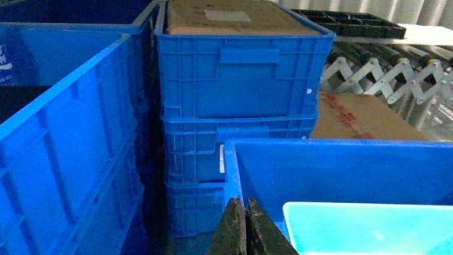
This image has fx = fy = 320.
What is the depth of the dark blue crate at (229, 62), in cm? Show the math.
Actual size: about 29.6 cm
Opposite edges: (160, 59), (322, 67)
Size in the image = sqrt((322 - 160)^2 + (67 - 59)^2) = 162 px
Distance = focal length * actual size / size in the image = 320 * 29.6 / 162 = 58.5 cm
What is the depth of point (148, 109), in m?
0.62
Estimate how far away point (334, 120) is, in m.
0.92
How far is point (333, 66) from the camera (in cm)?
106.3
